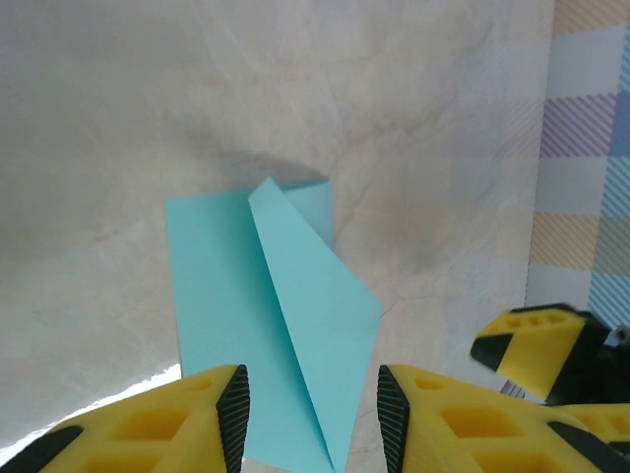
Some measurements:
### i need the depth for the spot at pixel column 54, row 295
Use metres.
0.11 m

### i need the depth for the spot at pixel column 624, row 113
Use metres.
0.54 m

### i need the depth for the spot at pixel column 17, row 217
Use metres.
0.10 m

### i need the depth for the spot at pixel column 103, row 181
Use metres.
0.12 m

